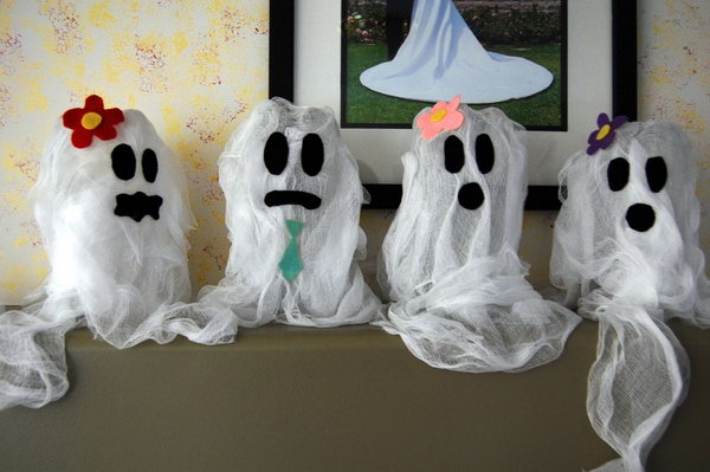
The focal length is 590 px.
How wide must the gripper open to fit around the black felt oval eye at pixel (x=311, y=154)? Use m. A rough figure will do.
0.02 meters
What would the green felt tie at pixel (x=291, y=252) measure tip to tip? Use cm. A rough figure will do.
5 centimeters
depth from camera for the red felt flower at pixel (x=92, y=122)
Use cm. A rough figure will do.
52 centimeters
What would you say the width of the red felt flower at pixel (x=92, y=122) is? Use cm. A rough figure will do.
5 centimeters
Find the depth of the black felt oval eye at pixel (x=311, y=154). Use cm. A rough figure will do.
53 centimeters
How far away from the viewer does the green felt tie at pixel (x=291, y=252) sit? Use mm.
532 millimeters
